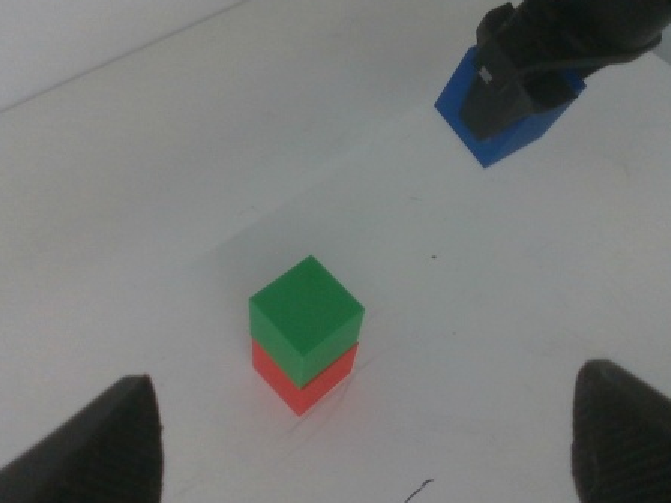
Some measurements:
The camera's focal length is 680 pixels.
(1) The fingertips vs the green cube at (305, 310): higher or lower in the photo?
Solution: lower
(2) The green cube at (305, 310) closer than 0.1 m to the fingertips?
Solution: nope
